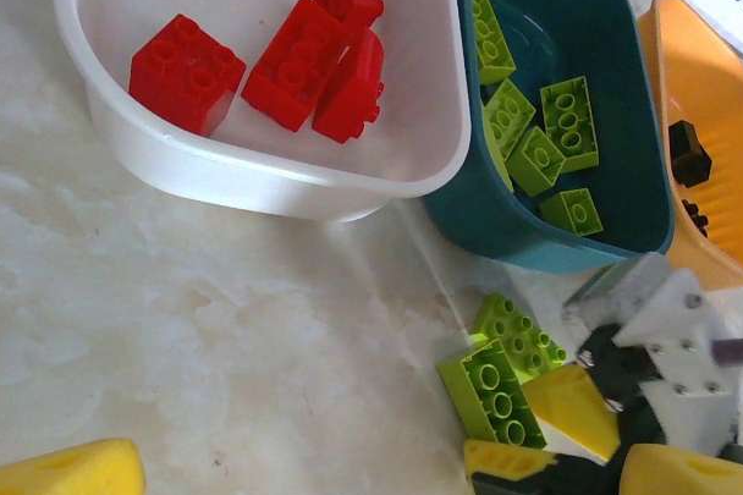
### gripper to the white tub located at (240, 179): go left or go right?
Hmm, left.

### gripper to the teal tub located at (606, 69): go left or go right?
Hmm, right.

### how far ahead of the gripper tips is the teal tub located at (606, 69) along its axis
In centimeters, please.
Still 32.1cm.

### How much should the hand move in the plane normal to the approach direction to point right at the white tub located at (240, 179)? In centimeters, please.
Go 5.3cm left and 3.1cm up.

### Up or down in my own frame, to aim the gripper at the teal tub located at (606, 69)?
Move the gripper up.

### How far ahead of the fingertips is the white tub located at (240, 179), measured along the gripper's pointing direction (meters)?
The white tub located at (240, 179) is 0.110m ahead.

